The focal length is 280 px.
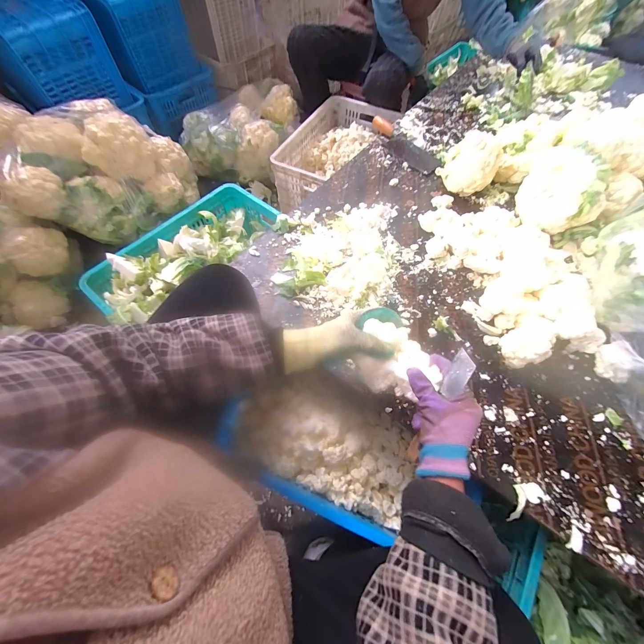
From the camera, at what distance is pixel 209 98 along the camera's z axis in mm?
1427

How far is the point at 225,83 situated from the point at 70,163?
39.58 inches

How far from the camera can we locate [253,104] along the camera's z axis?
129.6 cm

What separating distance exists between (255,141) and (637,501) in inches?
57.13

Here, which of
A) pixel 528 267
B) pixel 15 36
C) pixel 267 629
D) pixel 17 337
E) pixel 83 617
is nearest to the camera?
pixel 83 617

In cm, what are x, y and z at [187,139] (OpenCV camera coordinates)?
(-63.4, -85.7, 132.8)

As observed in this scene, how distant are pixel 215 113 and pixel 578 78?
1462 millimetres

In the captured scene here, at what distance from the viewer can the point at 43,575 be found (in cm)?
13.5

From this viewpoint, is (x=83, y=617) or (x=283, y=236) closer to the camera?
(x=83, y=617)

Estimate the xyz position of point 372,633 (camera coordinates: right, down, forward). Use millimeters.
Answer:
(47, 286, 260)

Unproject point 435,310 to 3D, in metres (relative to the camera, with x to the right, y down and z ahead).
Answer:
(0.240, -0.025, 0.598)

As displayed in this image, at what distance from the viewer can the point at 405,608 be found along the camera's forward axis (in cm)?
25.1

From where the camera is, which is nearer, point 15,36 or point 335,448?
point 335,448

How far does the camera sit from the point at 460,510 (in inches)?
11.14

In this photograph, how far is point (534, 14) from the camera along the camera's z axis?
1737 mm

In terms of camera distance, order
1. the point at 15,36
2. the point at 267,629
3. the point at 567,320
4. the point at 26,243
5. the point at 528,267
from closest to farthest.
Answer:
the point at 267,629 < the point at 567,320 < the point at 528,267 < the point at 26,243 < the point at 15,36

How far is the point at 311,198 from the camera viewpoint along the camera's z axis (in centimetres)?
76.4

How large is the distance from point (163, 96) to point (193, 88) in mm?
155

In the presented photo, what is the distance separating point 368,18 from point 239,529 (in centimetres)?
165.2

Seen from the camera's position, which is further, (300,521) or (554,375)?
(300,521)

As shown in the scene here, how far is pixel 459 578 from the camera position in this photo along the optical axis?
262 mm

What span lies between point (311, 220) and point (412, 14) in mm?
963

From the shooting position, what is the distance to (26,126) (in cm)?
94.8
